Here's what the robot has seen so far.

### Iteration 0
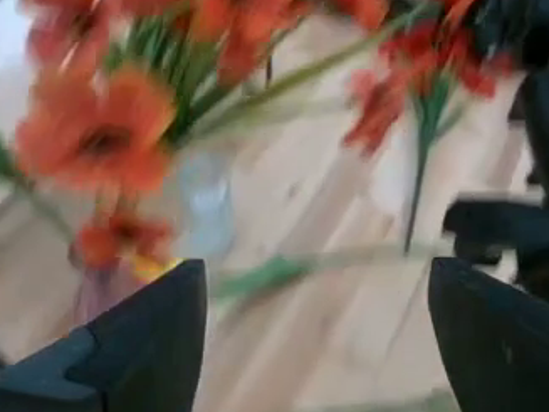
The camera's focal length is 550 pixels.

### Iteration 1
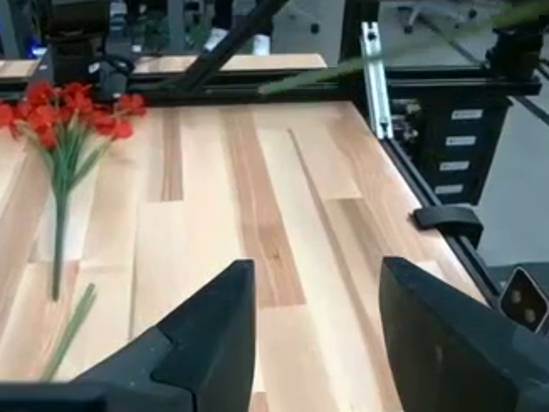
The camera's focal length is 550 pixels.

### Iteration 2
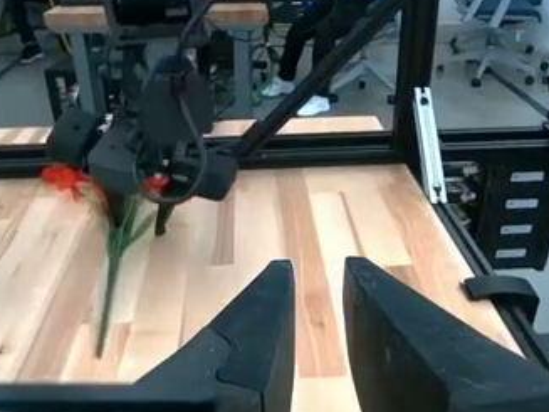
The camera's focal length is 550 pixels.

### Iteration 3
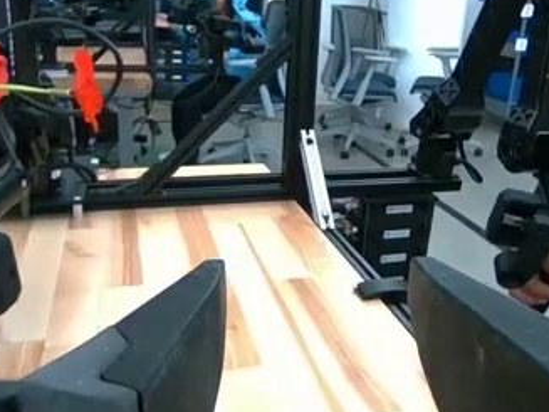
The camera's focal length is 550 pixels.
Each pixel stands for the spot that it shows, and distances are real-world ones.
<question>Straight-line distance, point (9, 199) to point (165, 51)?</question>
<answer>About 199.7 cm, straight-line.</answer>
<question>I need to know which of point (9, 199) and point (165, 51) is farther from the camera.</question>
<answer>It would be point (165, 51).</answer>
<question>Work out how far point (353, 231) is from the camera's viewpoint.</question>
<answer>86.3 cm, roughly.</answer>
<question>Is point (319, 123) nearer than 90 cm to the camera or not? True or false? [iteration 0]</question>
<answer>true</answer>
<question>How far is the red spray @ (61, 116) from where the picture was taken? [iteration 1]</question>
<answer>Roughly 61.1 cm from the viewpoint.</answer>
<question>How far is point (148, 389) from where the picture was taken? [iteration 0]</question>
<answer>About 7.1 cm from the camera.</answer>
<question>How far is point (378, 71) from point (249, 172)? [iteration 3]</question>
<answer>Roughly 331.3 cm in a straight line.</answer>
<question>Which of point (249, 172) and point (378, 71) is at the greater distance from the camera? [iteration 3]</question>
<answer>I think point (378, 71).</answer>
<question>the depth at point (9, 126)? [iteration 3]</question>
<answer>I'd estimate 44.5 cm.</answer>
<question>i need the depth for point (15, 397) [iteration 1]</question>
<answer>Looks like 3.6 cm.</answer>
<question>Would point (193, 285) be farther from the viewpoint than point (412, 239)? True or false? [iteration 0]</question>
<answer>false</answer>
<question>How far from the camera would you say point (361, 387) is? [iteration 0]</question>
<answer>Somewhere near 42.2 cm.</answer>
